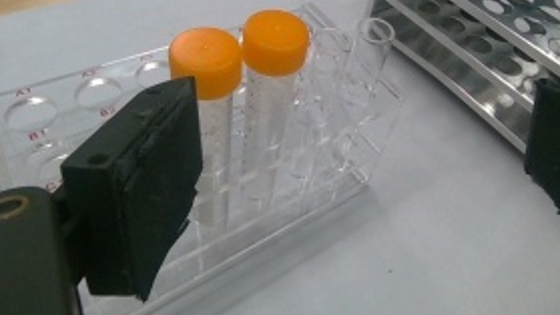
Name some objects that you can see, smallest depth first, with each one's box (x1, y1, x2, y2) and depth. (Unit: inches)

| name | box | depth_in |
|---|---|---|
| clear glass test tube | [169, 28, 243, 239] | 4.9 |
| clear glass test tube | [243, 10, 309, 211] | 5.2 |

